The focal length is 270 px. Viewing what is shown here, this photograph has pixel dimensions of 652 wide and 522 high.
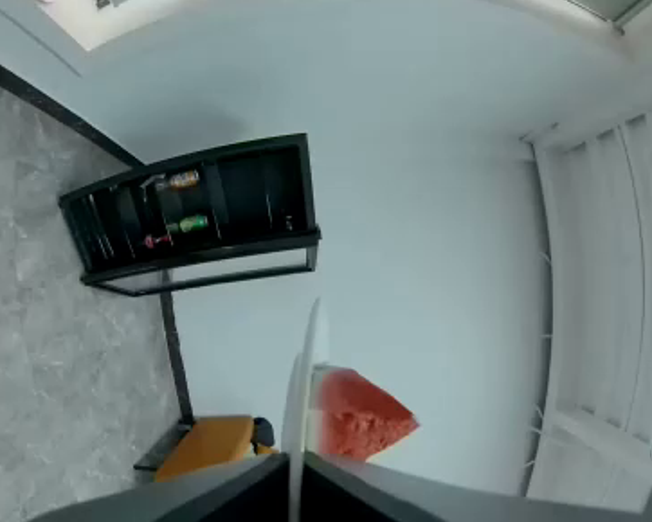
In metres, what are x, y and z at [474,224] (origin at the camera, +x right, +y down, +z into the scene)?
(0.959, -0.265, 1.713)

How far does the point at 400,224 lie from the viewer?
67.10 inches

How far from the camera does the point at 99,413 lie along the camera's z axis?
883mm

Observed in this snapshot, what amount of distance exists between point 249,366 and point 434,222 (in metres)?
1.494

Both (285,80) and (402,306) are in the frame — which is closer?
(285,80)

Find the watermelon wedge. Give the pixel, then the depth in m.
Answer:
(355, 411), 0.127 m

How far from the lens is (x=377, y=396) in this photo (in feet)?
0.453

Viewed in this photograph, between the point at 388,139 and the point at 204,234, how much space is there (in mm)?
1267

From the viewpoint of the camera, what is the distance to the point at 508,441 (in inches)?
60.61

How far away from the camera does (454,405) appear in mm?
1576

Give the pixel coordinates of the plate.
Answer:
(299, 404)

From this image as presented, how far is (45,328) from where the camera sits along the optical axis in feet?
2.413

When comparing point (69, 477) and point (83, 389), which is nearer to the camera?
point (69, 477)

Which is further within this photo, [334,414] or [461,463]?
[461,463]

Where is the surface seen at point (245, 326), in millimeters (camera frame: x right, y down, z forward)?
(-505, 406, 1624)

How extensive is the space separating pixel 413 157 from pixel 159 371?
2154 mm

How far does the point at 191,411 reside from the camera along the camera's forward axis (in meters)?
1.541

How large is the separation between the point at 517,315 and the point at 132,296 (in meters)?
2.444

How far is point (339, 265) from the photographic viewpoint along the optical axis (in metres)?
1.672
